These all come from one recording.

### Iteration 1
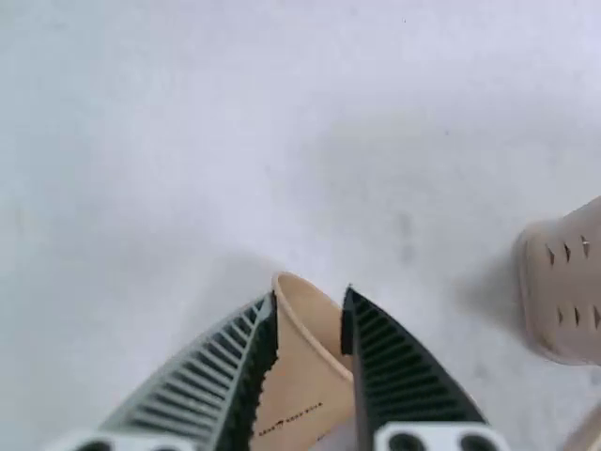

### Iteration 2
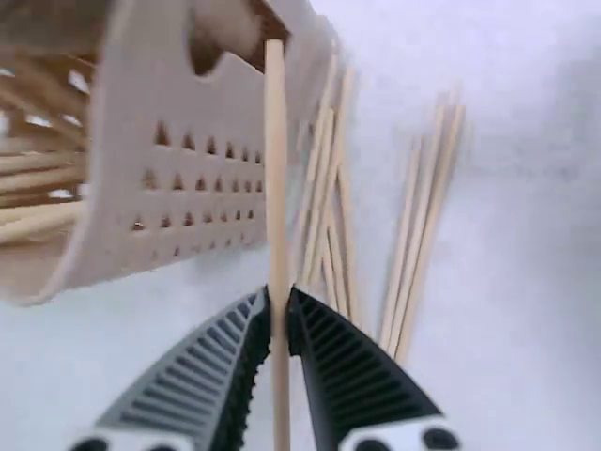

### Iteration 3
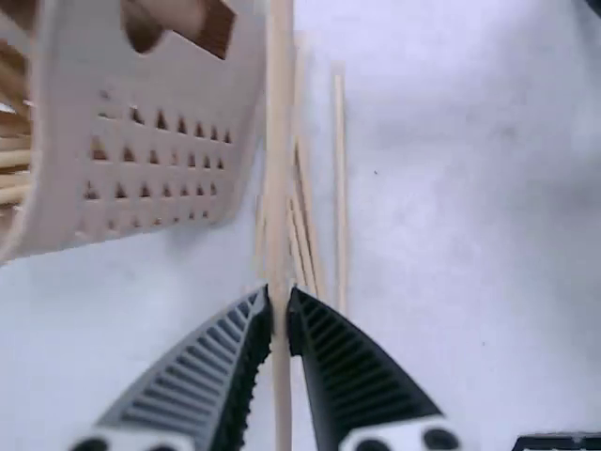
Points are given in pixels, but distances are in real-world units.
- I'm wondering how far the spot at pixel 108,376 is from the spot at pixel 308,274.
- Just about 17 centimetres.
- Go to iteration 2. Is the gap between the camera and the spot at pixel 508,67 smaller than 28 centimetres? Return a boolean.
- true
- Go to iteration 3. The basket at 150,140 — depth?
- Maybe 17 centimetres.
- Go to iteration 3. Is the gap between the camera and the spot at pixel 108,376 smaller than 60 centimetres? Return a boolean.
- true
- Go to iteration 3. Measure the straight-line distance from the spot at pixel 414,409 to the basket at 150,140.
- About 14 centimetres apart.
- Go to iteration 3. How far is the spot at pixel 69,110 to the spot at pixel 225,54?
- ~9 centimetres
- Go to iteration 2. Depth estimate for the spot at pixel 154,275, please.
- It's 29 centimetres away.
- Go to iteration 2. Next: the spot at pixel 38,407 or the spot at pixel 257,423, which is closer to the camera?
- The closer one is the spot at pixel 257,423.
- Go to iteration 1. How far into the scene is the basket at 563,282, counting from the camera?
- Roughly 19 centimetres from the viewpoint.
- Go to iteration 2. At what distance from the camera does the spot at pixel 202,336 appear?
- It's 10 centimetres away.
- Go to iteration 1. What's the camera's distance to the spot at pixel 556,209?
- Around 23 centimetres.
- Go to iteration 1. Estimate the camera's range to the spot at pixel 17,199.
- Close to 27 centimetres.
